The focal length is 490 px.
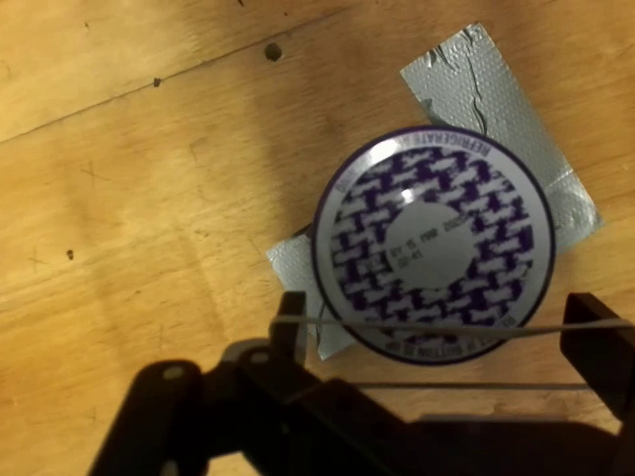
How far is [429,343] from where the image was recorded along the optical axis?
0.421ft

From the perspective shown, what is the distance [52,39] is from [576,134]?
0.971 ft

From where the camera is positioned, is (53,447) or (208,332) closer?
(208,332)

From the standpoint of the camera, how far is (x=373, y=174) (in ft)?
0.42

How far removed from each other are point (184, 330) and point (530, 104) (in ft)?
0.75

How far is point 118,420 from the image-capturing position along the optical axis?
0.09 m

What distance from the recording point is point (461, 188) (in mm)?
125

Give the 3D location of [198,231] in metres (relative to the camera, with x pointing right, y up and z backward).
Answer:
(-0.067, 0.004, -0.281)

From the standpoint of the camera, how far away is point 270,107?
0.888 ft

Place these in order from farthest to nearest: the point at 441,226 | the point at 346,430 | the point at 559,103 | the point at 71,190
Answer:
1. the point at 71,190
2. the point at 559,103
3. the point at 441,226
4. the point at 346,430

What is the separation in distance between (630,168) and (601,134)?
23mm

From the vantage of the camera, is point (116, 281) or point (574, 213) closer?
point (574, 213)

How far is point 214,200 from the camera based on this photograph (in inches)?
10.98

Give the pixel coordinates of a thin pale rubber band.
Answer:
(422, 326)

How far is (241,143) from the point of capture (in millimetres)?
274

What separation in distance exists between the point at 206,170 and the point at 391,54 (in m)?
0.12

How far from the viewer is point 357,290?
0.438ft

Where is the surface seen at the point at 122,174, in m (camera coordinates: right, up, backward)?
(-0.112, 0.037, -0.287)
